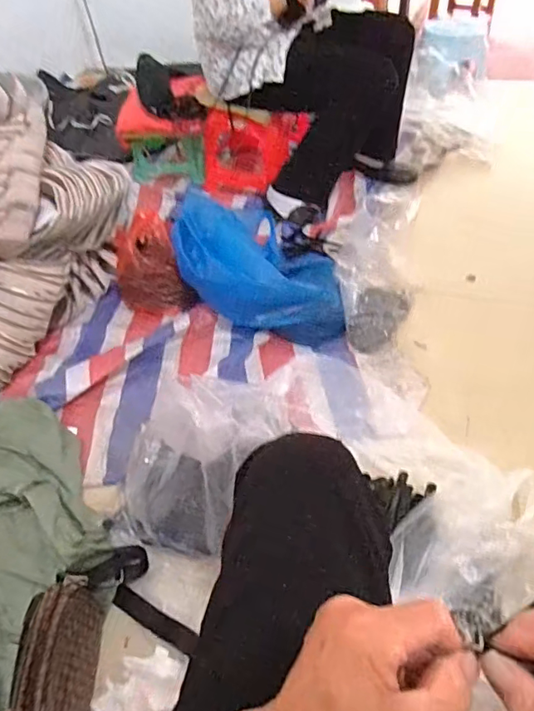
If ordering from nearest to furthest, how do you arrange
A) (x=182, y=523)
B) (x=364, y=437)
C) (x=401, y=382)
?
1. (x=182, y=523)
2. (x=364, y=437)
3. (x=401, y=382)

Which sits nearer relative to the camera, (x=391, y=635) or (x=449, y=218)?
(x=391, y=635)

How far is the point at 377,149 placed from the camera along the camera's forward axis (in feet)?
5.47

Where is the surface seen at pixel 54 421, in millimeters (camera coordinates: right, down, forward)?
(-443, 137, 1097)

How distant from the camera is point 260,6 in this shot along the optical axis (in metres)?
1.30

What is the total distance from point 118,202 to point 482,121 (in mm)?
1400

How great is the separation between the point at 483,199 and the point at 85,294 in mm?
1234

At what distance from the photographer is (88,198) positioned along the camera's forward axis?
123.4 centimetres

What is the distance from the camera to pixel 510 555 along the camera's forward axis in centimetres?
75.1

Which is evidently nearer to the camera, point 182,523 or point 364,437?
point 182,523

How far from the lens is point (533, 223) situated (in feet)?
5.09

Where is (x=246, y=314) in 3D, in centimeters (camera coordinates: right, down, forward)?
(-4.9, -9.6, 123.6)

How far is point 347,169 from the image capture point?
1674 mm

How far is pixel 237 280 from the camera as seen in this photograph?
3.820ft

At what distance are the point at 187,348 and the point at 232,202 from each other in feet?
2.07

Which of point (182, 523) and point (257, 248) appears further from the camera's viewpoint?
point (257, 248)

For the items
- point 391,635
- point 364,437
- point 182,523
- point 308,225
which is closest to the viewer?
point 391,635

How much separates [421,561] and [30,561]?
0.63 meters

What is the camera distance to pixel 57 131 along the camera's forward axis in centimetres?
218.2

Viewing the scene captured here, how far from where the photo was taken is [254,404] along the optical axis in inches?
30.05

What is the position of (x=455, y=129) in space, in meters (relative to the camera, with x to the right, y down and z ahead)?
(0.655, -0.785, 1.825)

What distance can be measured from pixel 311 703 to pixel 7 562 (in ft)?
2.68

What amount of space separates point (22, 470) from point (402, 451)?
0.74 m
